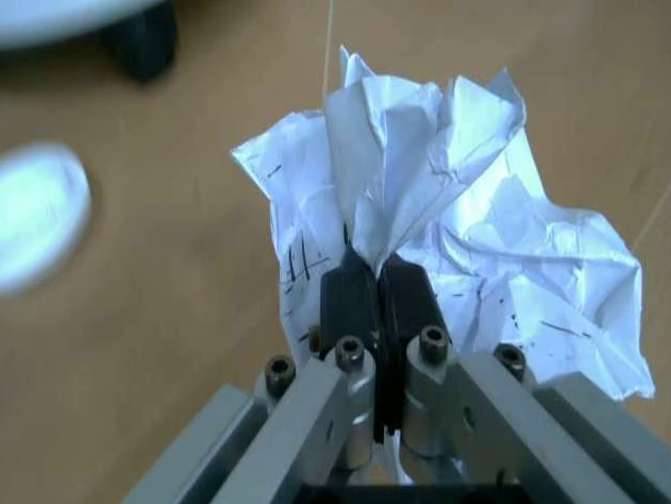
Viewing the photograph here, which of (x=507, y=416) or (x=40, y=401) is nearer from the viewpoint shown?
(x=507, y=416)

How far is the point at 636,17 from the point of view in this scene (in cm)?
34.5

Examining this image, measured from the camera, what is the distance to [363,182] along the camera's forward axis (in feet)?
0.428

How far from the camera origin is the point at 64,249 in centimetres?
25.3

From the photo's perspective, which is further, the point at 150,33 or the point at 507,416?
the point at 150,33

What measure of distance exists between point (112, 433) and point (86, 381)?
0.113 ft

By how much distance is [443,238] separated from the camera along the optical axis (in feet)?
0.464

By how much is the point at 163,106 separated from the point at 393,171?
27.4cm

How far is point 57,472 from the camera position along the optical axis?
191mm

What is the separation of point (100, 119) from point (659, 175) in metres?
0.471

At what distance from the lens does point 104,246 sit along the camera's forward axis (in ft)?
0.836

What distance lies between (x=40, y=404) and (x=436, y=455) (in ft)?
0.786

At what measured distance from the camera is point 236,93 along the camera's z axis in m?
0.321

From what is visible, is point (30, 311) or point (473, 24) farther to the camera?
point (473, 24)

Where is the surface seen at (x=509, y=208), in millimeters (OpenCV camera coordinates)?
(74, -14, 147)

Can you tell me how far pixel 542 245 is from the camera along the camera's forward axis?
140 mm

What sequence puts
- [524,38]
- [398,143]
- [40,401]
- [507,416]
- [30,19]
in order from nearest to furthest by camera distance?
[507,416]
[398,143]
[40,401]
[30,19]
[524,38]

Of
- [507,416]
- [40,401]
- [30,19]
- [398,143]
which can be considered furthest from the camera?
[30,19]

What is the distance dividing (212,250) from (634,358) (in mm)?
238

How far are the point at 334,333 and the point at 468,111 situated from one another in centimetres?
8.1

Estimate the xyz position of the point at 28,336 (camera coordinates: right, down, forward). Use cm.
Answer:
(-20.7, 4.3, 22.6)

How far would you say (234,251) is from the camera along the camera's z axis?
248 mm

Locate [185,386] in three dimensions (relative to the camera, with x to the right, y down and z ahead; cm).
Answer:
(-9.2, 6.2, 20.9)
